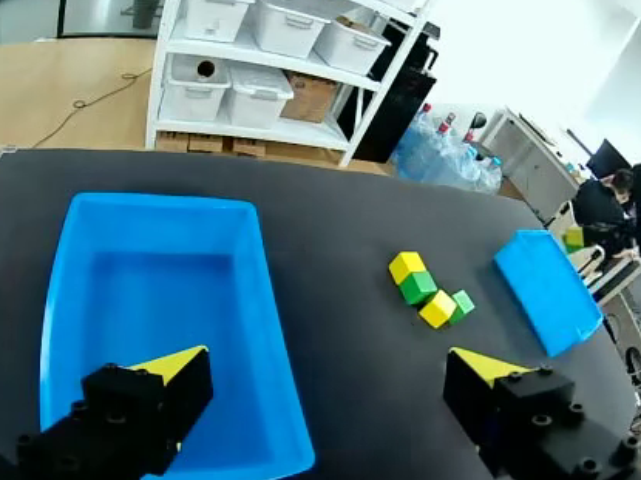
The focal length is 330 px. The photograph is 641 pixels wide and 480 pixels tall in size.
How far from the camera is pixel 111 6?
68.66 inches

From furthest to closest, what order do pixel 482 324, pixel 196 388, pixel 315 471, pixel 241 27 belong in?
pixel 241 27, pixel 482 324, pixel 315 471, pixel 196 388

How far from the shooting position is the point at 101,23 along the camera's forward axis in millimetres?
1815

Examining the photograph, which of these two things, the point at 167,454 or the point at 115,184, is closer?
the point at 167,454

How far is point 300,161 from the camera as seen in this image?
5.828 ft

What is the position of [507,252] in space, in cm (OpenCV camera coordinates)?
(32.8, 2.3, 50.6)

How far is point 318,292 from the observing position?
13.82 inches

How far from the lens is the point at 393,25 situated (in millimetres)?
1521

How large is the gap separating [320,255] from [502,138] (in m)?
2.87

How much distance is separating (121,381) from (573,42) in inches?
137.54

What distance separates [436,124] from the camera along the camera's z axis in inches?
76.88

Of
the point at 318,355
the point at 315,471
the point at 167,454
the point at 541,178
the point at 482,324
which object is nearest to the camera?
the point at 167,454

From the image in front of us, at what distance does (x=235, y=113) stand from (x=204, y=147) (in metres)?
0.23

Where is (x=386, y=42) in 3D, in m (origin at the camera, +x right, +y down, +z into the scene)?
(0.320, -0.965, 1.355)

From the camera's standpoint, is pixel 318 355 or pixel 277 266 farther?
pixel 277 266

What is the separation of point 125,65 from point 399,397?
249.4 centimetres

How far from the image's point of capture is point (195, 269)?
12.05 inches

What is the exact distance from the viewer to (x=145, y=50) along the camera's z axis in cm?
199.1

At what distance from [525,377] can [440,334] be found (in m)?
0.33

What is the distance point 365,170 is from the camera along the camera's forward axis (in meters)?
1.98

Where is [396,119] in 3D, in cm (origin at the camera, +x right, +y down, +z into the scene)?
(46.3, -74.0, 186.7)

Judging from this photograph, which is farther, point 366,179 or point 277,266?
point 366,179

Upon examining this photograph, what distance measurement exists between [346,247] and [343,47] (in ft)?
4.29
